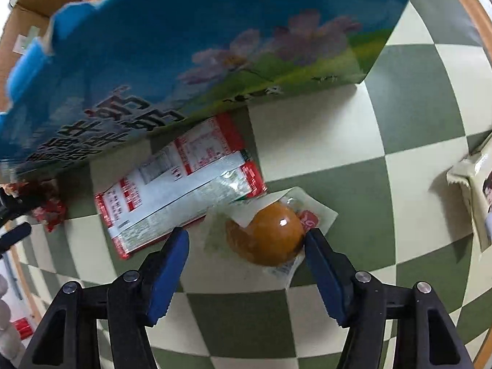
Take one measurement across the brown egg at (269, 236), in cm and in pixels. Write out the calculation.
True size ≈ 4.3 cm
Edge pixels: (233, 250), (301, 224)
Apparent size = √((301 - 233)² + (250 - 224)²) = 73 px
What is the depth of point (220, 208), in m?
0.148
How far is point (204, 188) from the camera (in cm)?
15.2
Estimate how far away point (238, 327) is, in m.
0.152
